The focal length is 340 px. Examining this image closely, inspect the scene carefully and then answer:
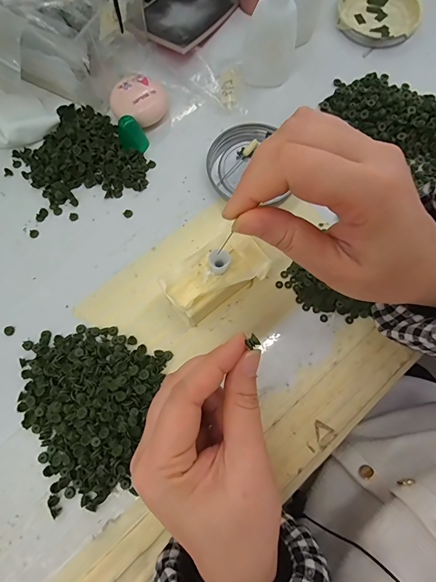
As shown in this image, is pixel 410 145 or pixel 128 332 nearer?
pixel 128 332

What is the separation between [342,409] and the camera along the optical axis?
244mm

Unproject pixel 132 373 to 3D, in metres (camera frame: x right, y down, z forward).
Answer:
(-0.059, 0.058, 0.240)

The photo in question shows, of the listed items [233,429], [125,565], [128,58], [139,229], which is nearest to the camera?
[233,429]

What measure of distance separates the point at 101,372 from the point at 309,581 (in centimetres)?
17.1

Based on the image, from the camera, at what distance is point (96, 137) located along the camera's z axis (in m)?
0.297

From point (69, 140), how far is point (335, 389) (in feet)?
0.955

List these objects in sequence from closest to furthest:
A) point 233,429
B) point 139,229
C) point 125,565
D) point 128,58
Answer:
point 233,429, point 125,565, point 139,229, point 128,58

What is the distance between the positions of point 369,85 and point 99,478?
1.298ft

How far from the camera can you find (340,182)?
146 mm

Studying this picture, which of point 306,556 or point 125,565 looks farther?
point 125,565

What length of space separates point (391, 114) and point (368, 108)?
0.067ft

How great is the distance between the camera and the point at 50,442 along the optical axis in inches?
9.29

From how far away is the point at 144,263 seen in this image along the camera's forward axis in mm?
276

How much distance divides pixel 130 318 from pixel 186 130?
176mm

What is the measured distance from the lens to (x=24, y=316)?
0.264m

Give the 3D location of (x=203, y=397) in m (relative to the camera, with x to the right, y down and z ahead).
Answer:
(-0.007, 0.052, 0.168)

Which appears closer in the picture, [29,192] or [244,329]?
[244,329]

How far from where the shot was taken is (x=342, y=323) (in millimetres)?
261

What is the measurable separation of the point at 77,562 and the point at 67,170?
0.284 m

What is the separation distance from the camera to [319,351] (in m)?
0.256

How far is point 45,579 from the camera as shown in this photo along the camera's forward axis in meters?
0.218

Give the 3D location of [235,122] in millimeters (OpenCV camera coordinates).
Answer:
(15, -149, 305)
